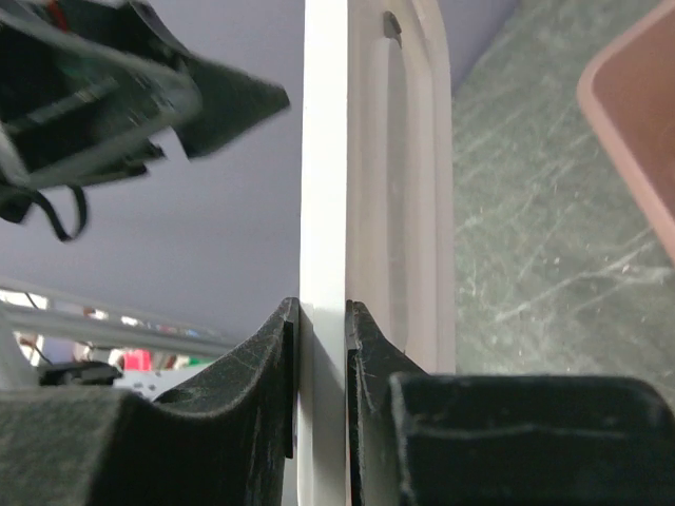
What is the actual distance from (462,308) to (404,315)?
350 millimetres

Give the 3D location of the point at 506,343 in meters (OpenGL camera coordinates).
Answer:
(0.182, -0.097, -0.487)

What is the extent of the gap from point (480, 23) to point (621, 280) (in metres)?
0.42

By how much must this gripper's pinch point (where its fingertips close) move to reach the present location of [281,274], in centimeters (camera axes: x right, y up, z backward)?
(-9.5, -2.0, -65.6)

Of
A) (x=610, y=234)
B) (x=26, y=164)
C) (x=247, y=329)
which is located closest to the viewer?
(x=26, y=164)

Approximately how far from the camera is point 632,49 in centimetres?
31.4

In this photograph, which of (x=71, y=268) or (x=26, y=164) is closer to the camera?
(x=26, y=164)

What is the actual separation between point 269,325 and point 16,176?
14.9 cm

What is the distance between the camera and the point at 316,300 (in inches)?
5.18

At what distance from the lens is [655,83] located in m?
0.34

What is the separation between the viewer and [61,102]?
0.19 metres

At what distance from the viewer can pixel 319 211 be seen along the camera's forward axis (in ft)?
0.45

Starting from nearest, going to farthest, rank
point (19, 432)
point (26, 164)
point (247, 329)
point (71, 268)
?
point (19, 432) → point (26, 164) → point (71, 268) → point (247, 329)

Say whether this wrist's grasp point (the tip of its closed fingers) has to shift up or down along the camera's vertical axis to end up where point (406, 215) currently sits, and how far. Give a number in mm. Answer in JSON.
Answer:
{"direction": "up", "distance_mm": 37}

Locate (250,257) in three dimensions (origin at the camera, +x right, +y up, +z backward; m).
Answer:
(-0.144, -0.008, -0.762)

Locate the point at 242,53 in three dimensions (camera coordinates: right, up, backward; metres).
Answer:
(-0.118, 0.246, -0.563)

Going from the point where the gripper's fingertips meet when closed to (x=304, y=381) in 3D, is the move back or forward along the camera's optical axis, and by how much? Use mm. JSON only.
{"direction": "back", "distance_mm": 22}

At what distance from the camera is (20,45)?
186 mm

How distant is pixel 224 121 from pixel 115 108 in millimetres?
87

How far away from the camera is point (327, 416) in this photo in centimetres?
12.4

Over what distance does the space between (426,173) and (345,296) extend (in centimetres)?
14.7

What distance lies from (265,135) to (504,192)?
0.33m

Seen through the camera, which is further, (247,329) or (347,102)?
(247,329)

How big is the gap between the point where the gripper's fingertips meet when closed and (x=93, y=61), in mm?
138

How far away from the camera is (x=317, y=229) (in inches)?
5.34

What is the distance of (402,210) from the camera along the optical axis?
0.23m

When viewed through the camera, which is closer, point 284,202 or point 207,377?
point 207,377
